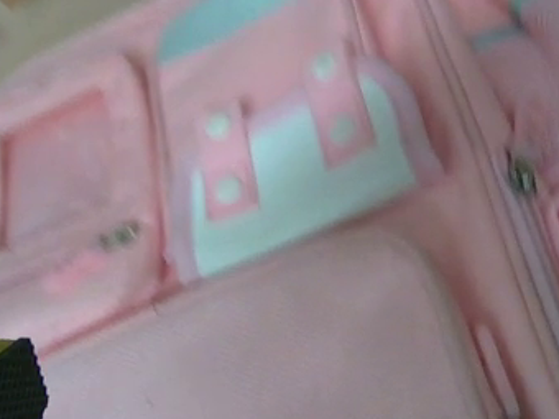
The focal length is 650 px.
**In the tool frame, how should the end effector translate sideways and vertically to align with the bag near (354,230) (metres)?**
0.004 m to the right, then 0.069 m down

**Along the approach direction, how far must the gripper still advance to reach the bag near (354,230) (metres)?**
approximately 0.133 m

